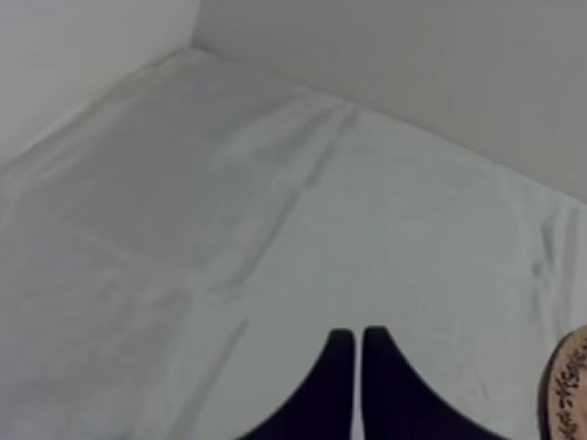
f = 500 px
Estimate the camera's range to the spot at pixel (288, 262). I need it in cm. Just the number. 39.6
Looking at this photo, what's the depth of the spot at pixel (394, 298) (cm)? Just the number. 38.3
Taking depth into account, what's the distance between the spot at pixel (101, 333) and the spot at pixel (394, 298) (cm)? Just the number. 22.1
